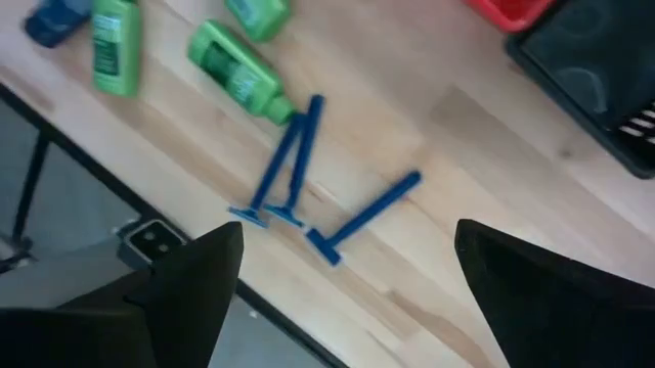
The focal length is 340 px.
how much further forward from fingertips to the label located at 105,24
Estimated 20.8 cm.
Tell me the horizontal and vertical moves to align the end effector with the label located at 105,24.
19.4 cm left and 8.3 cm up should do it.
